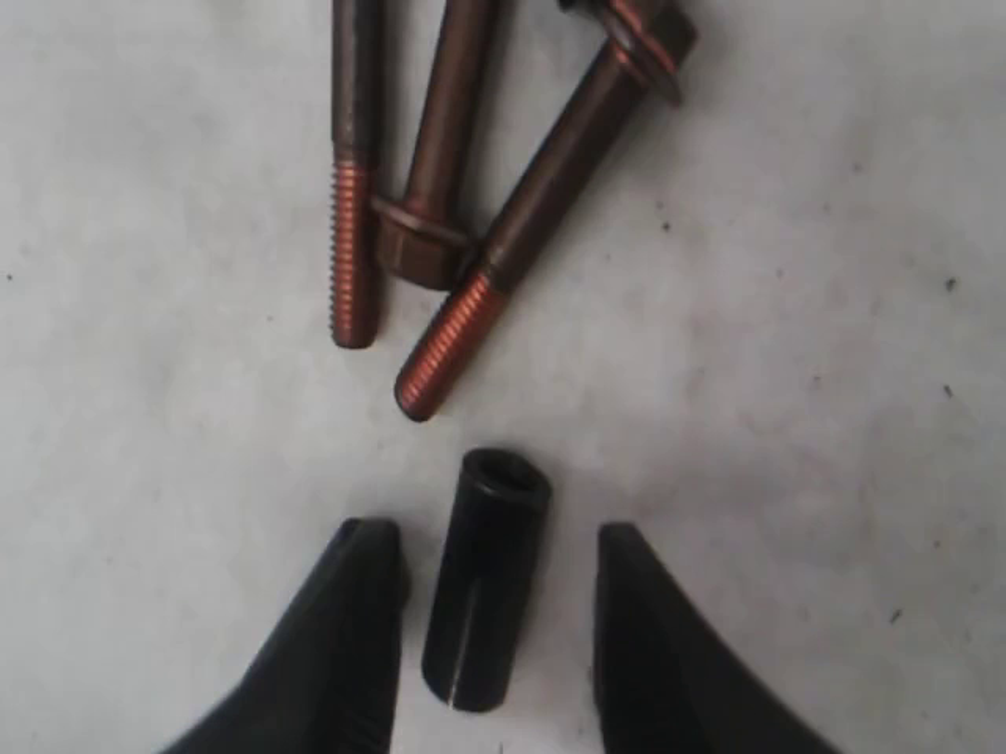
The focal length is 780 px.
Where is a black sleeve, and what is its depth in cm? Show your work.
Position in the image: (489, 581)
Opposite edges: (458, 708), (513, 450)
Size in pixels = √((513 − 458)² + (708 − 450)²) = 264 px
Actual size ≈ 4.6 cm
Distance = focal length × actual size ÷ size in pixels = 780 × 4.6 ÷ 264 = 13.6 cm
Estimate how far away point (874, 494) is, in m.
0.136
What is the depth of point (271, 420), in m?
0.149
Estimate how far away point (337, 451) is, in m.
0.148
